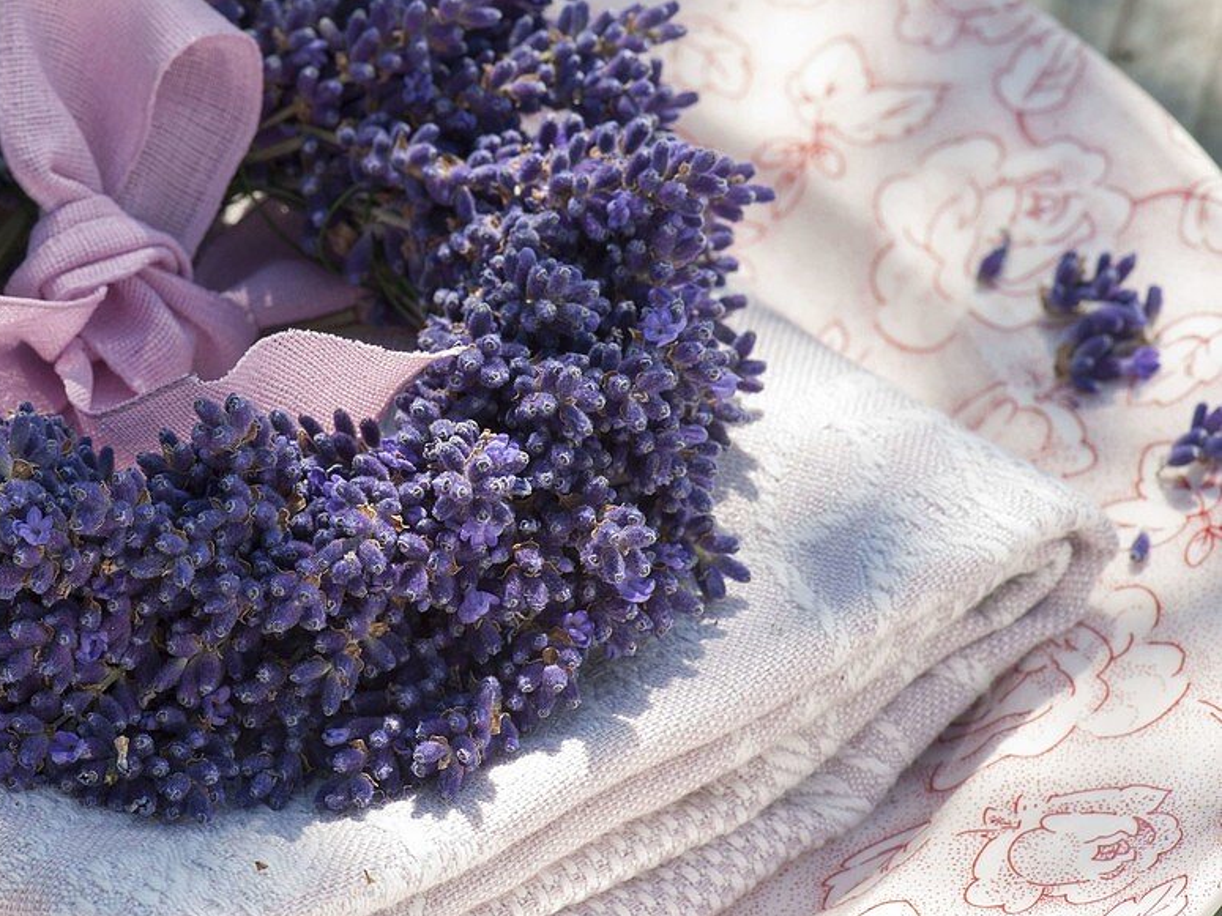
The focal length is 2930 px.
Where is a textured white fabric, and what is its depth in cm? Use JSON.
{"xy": [642, 741], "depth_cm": 35.4}
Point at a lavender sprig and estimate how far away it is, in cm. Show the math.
Position in the image: (1101, 322)
Endpoints: (1072, 251), (1117, 379)
Apparent size = sqrt((1117 - 1072)^2 + (379 - 251)^2) = 136 px
True size: about 1.9 cm
Distance from the camera = focal length * true size / apparent size = 2930 * 1.9 / 136 = 40.9 cm
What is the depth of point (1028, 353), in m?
0.427
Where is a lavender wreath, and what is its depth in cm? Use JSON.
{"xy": [227, 510], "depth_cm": 34.0}
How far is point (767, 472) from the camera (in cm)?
38.5
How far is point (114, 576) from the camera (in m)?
0.338
